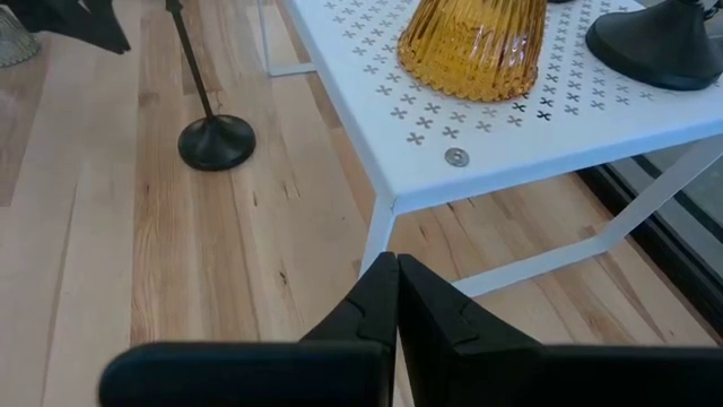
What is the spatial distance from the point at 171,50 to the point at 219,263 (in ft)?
0.970

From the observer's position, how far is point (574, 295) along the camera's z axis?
0.932ft

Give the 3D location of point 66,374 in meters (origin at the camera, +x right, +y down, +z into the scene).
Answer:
(-0.176, 0.100, 0.217)

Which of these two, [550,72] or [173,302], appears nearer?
[550,72]

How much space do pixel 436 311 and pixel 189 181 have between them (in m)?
0.294

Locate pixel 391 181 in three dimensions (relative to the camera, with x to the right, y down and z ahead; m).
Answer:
(0.010, -0.008, 0.130)

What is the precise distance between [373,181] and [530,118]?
0.252ft

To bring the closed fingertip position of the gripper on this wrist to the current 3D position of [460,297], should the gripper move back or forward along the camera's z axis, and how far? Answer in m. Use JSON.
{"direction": "back", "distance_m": 0.033}

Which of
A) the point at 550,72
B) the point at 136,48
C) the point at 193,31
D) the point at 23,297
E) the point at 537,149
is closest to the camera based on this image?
the point at 537,149

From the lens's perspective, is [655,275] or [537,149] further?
[655,275]

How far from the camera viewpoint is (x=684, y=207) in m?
0.329

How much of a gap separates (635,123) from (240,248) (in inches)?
9.98

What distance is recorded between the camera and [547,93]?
0.564ft

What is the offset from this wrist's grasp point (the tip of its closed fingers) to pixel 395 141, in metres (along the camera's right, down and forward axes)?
(0.002, -0.043, 0.033)

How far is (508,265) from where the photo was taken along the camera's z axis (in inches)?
11.55

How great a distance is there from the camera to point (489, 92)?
0.524 ft

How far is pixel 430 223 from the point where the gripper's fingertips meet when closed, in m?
0.208

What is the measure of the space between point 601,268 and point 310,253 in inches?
9.33

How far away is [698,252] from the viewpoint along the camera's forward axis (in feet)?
0.979

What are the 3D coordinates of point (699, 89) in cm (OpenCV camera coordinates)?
(16.9, -5.8, 18.5)

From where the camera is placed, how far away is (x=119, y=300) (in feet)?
0.809

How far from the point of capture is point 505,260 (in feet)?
0.973

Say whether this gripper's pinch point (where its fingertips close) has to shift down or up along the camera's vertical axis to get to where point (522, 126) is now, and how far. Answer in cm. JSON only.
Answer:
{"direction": "up", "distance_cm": 5.2}

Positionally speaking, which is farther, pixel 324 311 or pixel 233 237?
pixel 233 237

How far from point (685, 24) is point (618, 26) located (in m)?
0.027

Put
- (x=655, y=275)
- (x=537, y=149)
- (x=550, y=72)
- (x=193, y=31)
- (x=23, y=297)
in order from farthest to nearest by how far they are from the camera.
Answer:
(x=193, y=31) > (x=655, y=275) > (x=23, y=297) > (x=550, y=72) > (x=537, y=149)

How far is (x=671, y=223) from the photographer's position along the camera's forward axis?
1.037ft
